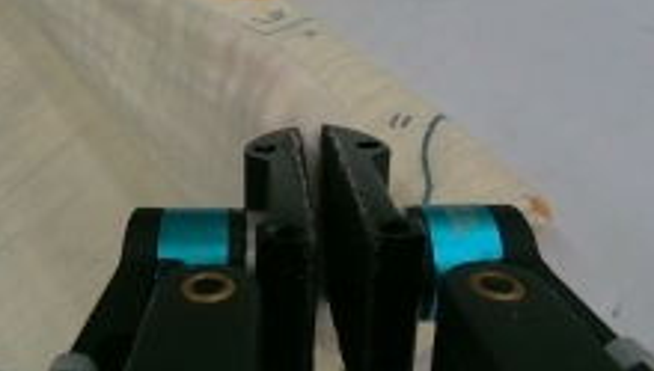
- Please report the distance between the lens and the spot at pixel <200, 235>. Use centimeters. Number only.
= 8.3
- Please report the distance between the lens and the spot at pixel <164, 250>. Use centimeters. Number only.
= 8.1
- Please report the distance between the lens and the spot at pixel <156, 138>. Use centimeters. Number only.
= 18.8
